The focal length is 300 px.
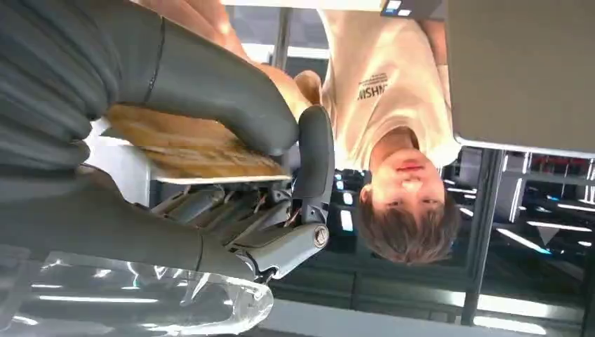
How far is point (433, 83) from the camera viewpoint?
701 mm

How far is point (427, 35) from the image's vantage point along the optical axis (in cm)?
69.9

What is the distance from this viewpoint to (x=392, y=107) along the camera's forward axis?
0.710 metres

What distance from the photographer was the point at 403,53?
0.681 meters
